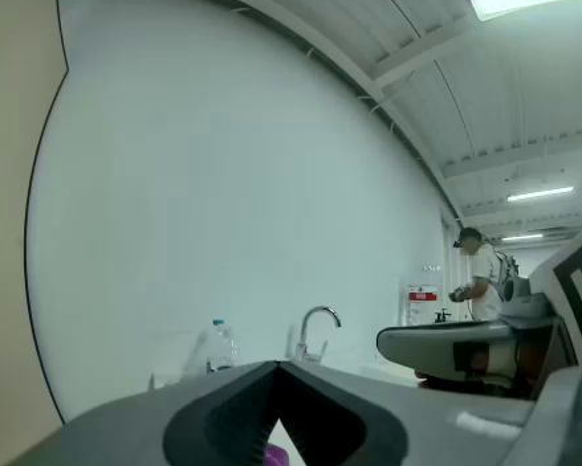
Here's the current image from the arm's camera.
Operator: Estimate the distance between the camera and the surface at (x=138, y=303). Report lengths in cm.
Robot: Roughly 44.0 cm.
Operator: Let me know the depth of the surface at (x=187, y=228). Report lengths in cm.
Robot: Around 57.3 cm.
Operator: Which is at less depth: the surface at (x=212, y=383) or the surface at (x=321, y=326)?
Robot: Pretty sure it's the surface at (x=212, y=383).
